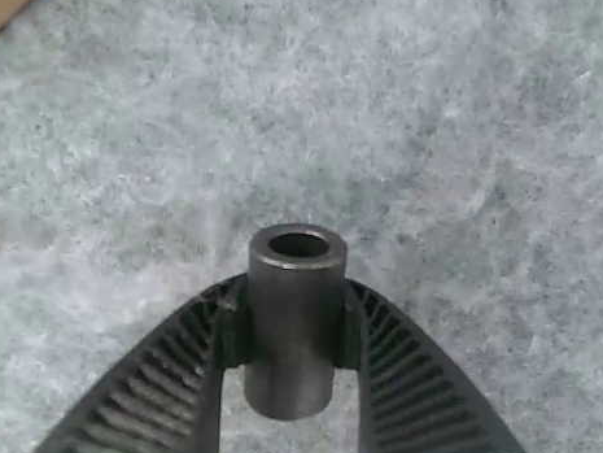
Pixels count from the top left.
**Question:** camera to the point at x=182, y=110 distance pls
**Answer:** Roughly 5.7 in

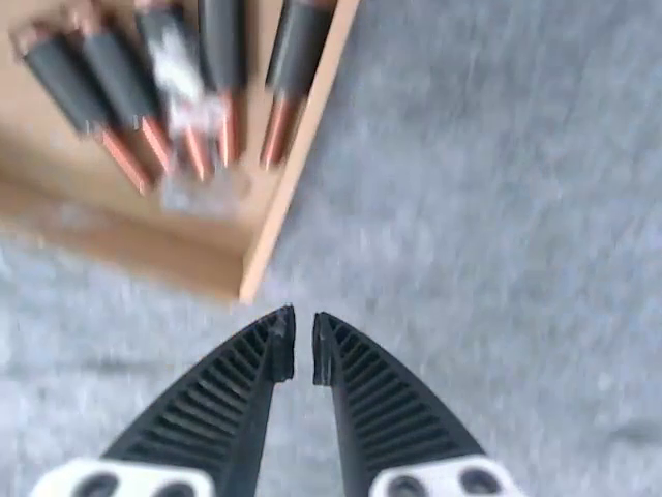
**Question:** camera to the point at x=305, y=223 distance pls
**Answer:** Roughly 8.3 in

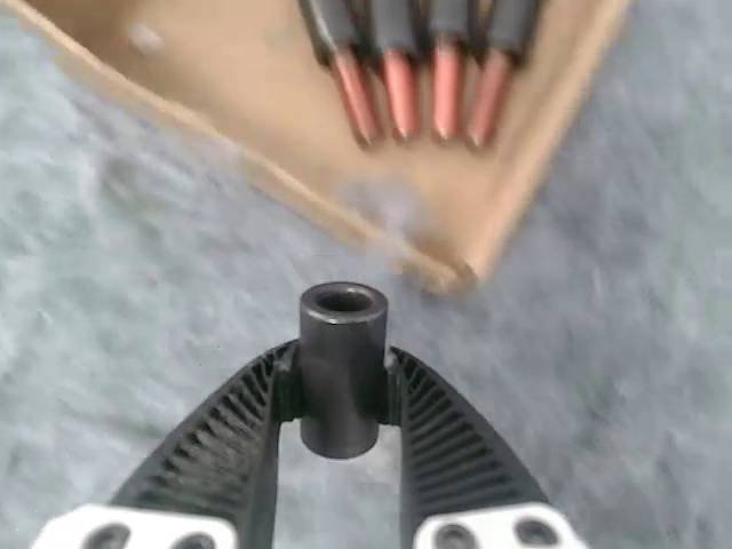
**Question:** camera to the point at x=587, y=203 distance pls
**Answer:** Roughly 9.0 in

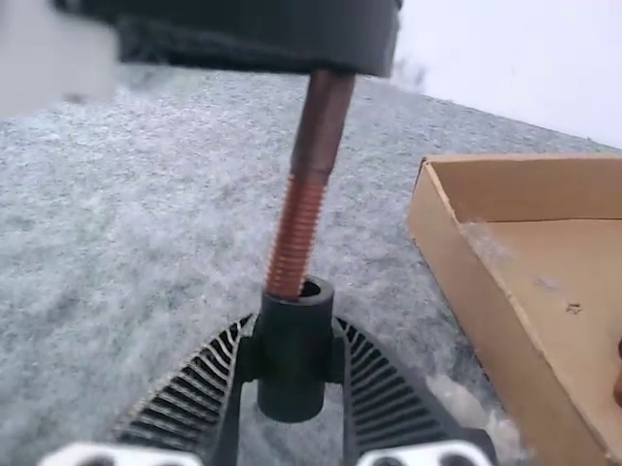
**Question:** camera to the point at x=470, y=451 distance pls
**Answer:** Roughly 2.9 in

